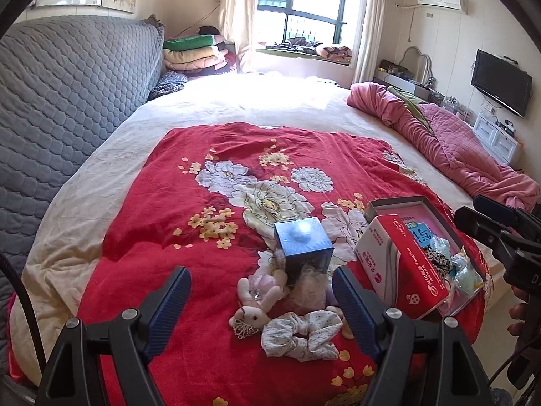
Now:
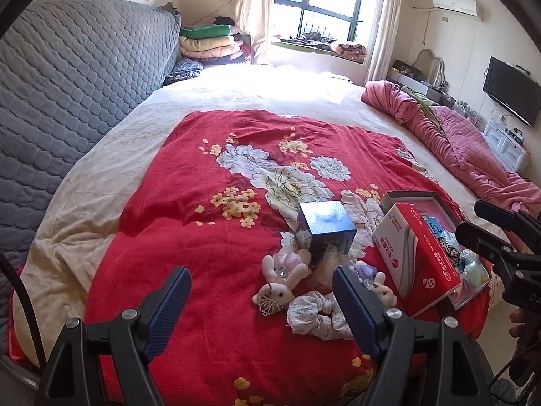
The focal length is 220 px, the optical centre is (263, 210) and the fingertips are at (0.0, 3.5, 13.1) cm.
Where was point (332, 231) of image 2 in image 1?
[307, 251]
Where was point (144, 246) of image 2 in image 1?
[124, 272]
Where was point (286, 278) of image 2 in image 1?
[260, 301]
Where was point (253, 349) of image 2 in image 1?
[230, 371]
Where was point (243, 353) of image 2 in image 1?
[220, 374]
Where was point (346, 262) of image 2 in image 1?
[324, 281]
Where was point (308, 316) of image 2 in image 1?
[282, 340]
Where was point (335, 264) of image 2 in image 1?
[311, 284]
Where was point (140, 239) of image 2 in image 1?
[121, 264]
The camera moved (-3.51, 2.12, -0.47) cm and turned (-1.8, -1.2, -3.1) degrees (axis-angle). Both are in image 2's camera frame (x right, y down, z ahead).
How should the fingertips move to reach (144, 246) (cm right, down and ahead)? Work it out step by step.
In image 1: (124, 272)
Lens distortion: too large to triangulate
Depth by eye ≈ 29.9 cm
Right of the camera ≈ -18.3 cm
Down from the camera ≈ 5.6 cm
From the fingertips = (right, down, depth) - fingertips = (-18.3, 5.6, 29.9) - (0.0, 3.5, 13.1) = (-18.3, 2.1, 16.8) cm
Between the fingers? no
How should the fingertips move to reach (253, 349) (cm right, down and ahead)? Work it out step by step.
In image 1: (230, 371)
Lens distortion: too large to triangulate
Depth by eye ≈ 22.8 cm
Right of the camera ≈ -1.2 cm
Down from the camera ≈ 16.9 cm
From the fingertips = (right, down, depth) - fingertips = (-1.2, 16.9, 22.8) - (0.0, 3.5, 13.1) = (-1.2, 13.4, 9.7) cm
Between the fingers? no
